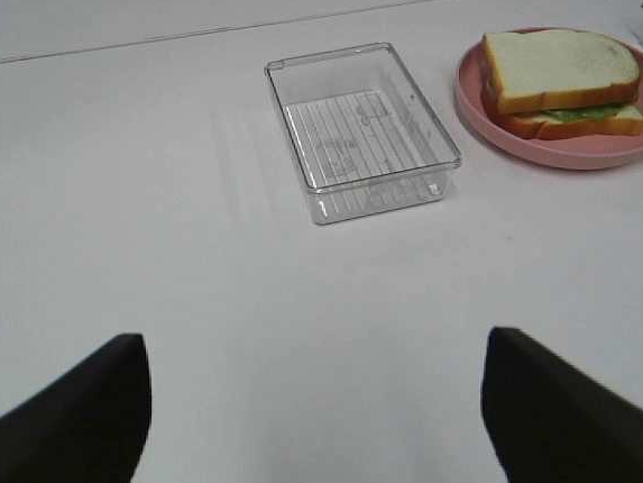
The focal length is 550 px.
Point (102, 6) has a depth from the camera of 72.5 cm.
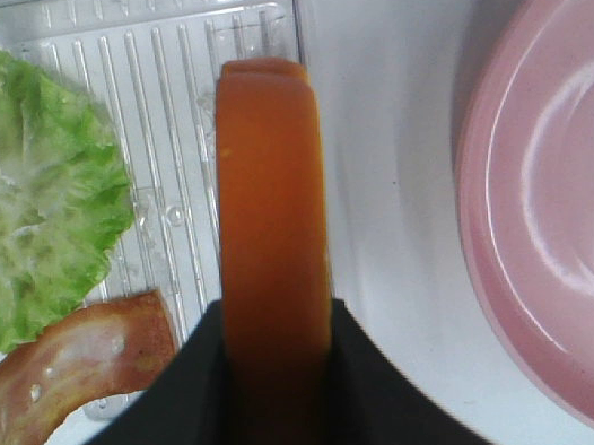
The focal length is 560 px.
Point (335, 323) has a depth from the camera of 10.4 cm.
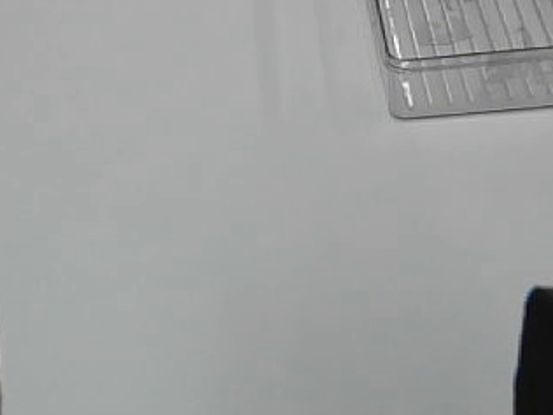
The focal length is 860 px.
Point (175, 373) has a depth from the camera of 38.8 cm.
